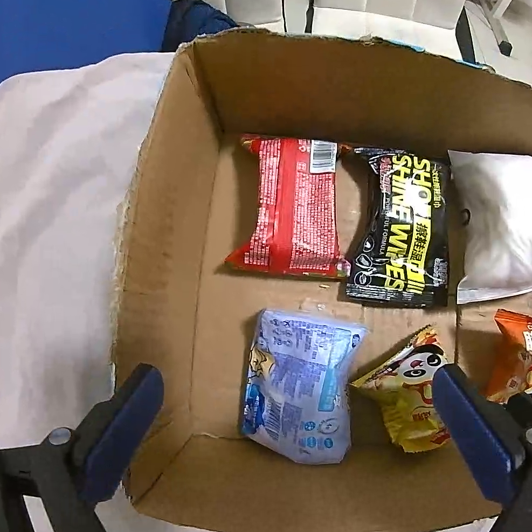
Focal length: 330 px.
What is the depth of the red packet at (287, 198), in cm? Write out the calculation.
Actual span ≈ 9.2 cm
Edges: (282, 275), (292, 139)
Span in the image = √((292 - 282)² + (275 - 139)²) = 136 px
Depth = focal length × actual span / span in the image = 330 × 9.2 / 136 = 22.3 cm
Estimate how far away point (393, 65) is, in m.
0.157
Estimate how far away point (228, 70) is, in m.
0.171
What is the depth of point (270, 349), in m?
0.198
